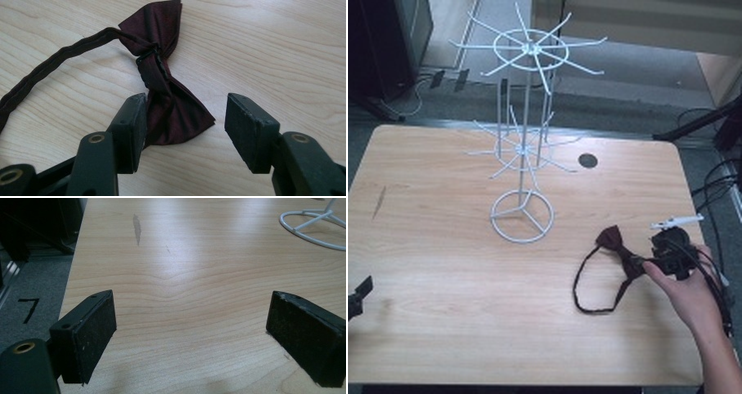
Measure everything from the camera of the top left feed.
Question: Measure pixel (247, 141) to pixel (116, 66), straight line. (Unit: millimeters) Tell me briefly.
Answer: Straight line: 125 mm.

Question: What's the z-distance of pixel (126, 95) from the camera? (Unit: millimeters) Tell me briefly.
Answer: Around 154 mm.

Question: How do pixel (232, 29) and pixel (247, 141) compare, which is closer to the camera? Answer in a sentence.
Answer: It's pixel (247, 141).

Question: What's the distance to pixel (183, 16) from the camera position? (Unit: millimeters) Tell me briefly.
Answer: Maybe 168 mm.

